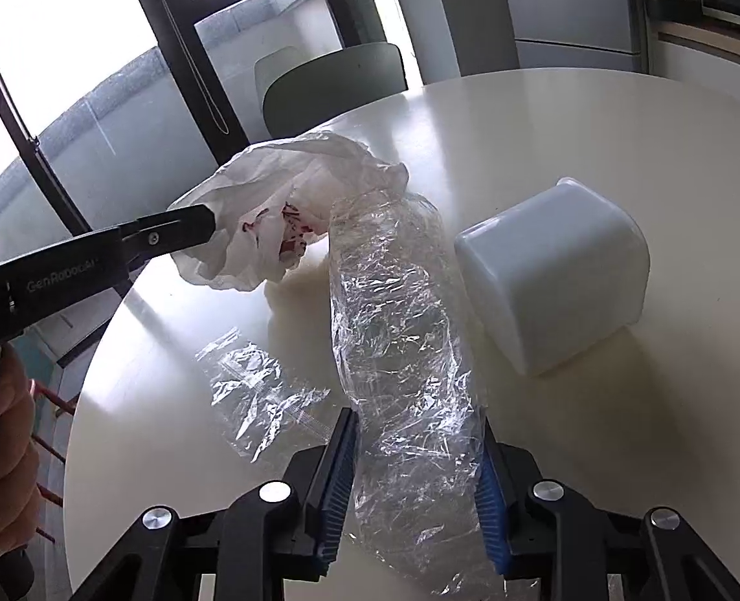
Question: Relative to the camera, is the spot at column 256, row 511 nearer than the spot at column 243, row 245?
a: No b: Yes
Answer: b

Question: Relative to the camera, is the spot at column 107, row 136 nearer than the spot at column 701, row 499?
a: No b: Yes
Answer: a

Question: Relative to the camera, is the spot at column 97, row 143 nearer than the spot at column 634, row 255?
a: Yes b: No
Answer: b

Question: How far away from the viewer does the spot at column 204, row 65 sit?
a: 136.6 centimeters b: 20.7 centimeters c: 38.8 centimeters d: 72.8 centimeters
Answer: a

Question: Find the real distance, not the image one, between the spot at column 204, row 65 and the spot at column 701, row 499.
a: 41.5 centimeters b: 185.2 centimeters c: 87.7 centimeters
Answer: b

